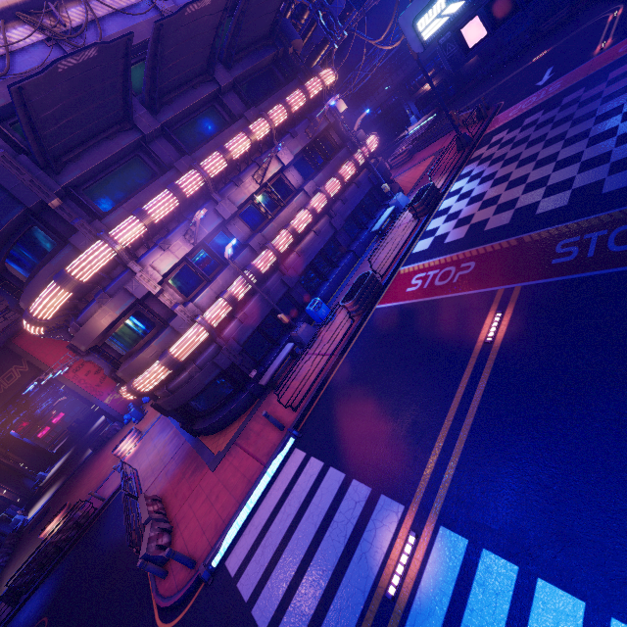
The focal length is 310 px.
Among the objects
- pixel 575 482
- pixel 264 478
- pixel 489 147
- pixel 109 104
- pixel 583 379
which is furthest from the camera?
pixel 489 147

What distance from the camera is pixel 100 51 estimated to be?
937cm

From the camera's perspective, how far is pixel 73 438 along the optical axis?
51.6 m

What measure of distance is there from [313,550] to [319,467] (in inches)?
84.6

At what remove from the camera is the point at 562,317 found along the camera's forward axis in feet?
24.9

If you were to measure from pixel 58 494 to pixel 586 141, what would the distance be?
46254 millimetres

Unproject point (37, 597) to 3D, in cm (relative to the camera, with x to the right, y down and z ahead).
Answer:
(-1478, 1520, 1680)

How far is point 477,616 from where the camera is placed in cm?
492

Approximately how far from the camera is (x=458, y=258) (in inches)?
496

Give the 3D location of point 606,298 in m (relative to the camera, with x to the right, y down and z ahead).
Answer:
(6.73, -0.35, 7.20)

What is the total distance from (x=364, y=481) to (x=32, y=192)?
14.6 metres

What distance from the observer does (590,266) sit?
8.09 meters

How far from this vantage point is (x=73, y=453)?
41094 millimetres

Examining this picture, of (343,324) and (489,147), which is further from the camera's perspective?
(489,147)

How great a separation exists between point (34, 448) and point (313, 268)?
203ft

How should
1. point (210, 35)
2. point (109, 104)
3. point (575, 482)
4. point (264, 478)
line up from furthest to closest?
point (210, 35) > point (109, 104) > point (264, 478) > point (575, 482)

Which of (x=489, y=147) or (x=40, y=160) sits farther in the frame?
(x=489, y=147)

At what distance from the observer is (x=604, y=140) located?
1154 cm

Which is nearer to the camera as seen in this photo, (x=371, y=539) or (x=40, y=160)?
(x=371, y=539)

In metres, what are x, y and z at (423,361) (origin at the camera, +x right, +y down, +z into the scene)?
(3.43, 1.48, 9.76)

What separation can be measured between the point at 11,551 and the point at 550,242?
42693 mm

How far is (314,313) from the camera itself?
16000 millimetres

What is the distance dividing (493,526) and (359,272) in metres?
14.0
